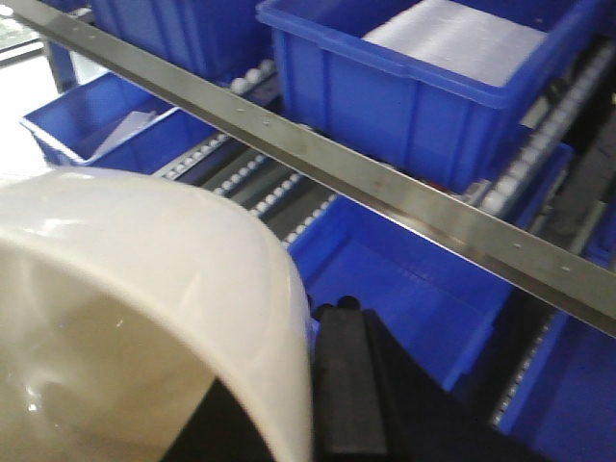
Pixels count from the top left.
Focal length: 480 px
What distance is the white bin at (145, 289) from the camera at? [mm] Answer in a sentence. The distance from the camera to the white bin at (145, 289) is 82 millimetres.
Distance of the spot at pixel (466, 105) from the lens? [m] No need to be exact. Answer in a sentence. The estimated depth of the spot at pixel (466, 105) from the camera is 0.57 metres.
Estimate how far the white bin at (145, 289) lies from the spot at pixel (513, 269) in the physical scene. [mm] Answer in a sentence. The straight-line distance between the spot at pixel (513, 269) and the white bin at (145, 289) is 592 millimetres.
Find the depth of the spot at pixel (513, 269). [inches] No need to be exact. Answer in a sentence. In camera coordinates, the spot at pixel (513, 269) has a depth of 24 inches.
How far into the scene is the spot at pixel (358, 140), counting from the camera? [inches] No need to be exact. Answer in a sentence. From where the picture was taken, the spot at pixel (358, 140) is about 28 inches away.
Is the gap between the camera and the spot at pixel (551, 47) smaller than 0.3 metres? no
